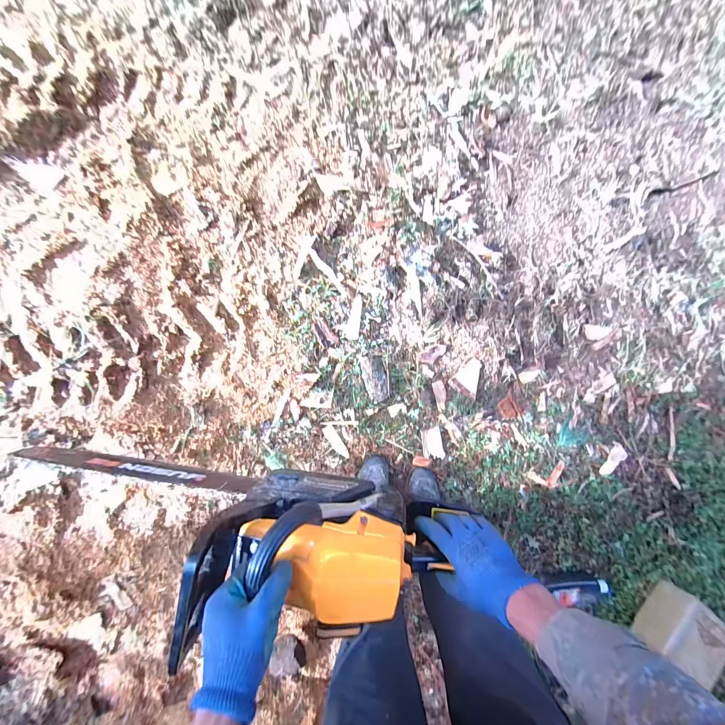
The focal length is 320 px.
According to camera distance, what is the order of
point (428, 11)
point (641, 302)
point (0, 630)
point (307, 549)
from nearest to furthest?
point (307, 549), point (0, 630), point (428, 11), point (641, 302)

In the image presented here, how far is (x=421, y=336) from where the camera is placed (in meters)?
1.042

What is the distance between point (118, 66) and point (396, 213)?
0.915 metres

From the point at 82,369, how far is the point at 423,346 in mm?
953

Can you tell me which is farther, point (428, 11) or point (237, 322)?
point (428, 11)

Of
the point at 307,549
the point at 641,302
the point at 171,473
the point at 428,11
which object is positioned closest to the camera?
the point at 307,549

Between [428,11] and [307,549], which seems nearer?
[307,549]

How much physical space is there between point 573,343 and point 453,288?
0.490 meters

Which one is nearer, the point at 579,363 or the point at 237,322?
the point at 237,322

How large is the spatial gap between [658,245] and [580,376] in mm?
615

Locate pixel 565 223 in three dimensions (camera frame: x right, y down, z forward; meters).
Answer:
(0.741, -0.506, 1.168)

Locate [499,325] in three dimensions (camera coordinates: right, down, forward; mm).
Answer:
(453, -124, 1063)

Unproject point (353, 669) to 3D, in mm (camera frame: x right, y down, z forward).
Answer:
(-15, 489, 512)

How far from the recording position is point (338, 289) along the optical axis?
3.252 ft

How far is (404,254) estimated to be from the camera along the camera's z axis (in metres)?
1.017

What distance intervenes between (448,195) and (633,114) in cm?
79.3

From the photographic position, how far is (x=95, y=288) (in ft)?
2.831

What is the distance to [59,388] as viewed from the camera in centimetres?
85.4

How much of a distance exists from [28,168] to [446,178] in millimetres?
1218

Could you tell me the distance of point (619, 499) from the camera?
3.910 ft

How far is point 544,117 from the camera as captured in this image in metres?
1.154

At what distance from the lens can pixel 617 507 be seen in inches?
46.72

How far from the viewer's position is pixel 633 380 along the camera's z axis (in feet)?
3.835
